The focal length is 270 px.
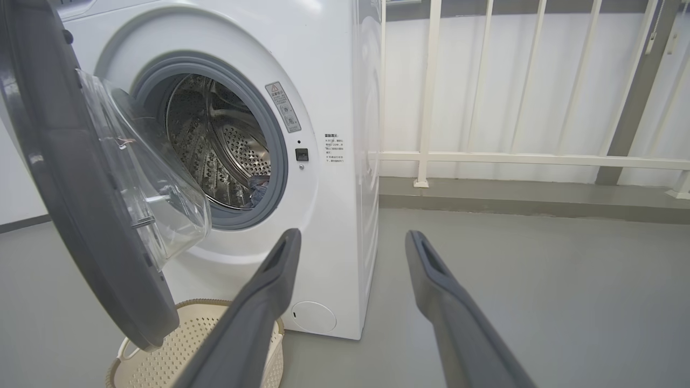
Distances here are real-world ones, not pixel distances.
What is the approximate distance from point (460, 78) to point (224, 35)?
98.9 cm

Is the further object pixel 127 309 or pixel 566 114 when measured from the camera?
pixel 566 114

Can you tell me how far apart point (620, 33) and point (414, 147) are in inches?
33.33

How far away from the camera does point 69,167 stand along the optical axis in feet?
0.62

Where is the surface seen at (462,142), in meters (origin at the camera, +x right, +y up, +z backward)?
(0.529, 0.226, -1.190)

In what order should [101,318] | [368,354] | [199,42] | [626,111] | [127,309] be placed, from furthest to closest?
[626,111], [101,318], [368,354], [199,42], [127,309]

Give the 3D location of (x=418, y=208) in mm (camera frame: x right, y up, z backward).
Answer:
(330, -71, -1195)

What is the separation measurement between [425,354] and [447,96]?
983 millimetres

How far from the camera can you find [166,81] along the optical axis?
459mm

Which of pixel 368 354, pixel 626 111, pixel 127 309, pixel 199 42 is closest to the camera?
pixel 127 309

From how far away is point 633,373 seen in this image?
1.559ft

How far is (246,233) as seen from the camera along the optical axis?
56.2 cm

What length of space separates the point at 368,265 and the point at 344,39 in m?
0.50

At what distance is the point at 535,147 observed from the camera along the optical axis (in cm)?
113.0

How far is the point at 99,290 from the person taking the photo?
211 millimetres

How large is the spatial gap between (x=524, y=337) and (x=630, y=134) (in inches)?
39.62

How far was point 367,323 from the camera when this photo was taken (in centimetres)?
65.1

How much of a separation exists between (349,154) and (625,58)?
4.078ft

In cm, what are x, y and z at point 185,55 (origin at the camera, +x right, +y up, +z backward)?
(-25.9, 22.2, -41.9)

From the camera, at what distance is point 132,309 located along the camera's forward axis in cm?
23.1

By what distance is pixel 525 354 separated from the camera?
21.14 inches

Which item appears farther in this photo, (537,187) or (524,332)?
(537,187)

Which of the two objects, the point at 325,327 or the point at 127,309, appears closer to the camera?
the point at 127,309
